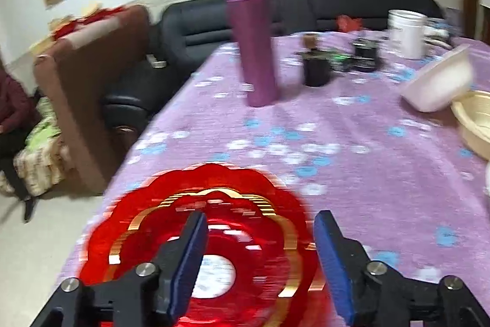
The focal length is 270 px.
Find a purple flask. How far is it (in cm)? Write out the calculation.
Location: (254, 37)
Edge pixels: (233, 40), (272, 35)
Size in the image = √((272 - 233)² + (40 - 35)²) = 39 px
Actual size ≈ 6.0 cm
Depth = focal length × actual size / size in the image = 270 × 6.0 / 39 = 41.5 cm
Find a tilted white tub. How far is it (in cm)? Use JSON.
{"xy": [440, 84], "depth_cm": 29.2}
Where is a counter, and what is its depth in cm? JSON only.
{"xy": [371, 167], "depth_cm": 29.5}
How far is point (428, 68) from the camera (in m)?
0.284
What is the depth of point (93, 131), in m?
1.214
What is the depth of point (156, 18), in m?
1.716
